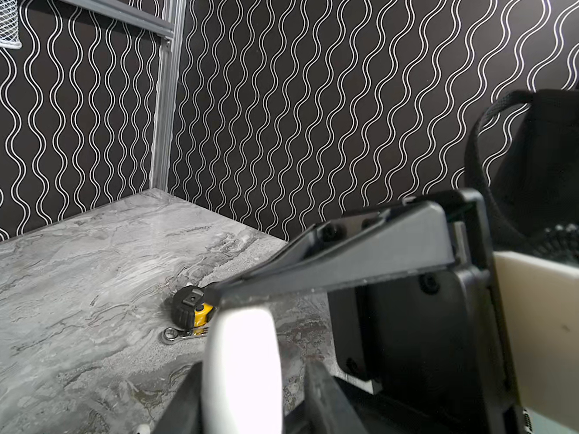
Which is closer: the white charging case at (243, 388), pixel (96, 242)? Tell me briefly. I'd say the white charging case at (243, 388).
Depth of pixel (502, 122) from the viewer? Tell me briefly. 60.3 cm or so.
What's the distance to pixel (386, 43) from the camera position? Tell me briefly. Around 61.3 cm.
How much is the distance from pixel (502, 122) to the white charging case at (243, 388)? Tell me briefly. Estimated: 70.5 cm.
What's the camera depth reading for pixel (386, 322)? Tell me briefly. The camera is 13.3 cm from pixel (386, 322).
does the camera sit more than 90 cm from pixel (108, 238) Nope
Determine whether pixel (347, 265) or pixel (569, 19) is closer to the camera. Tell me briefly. Pixel (347, 265) sits closer.
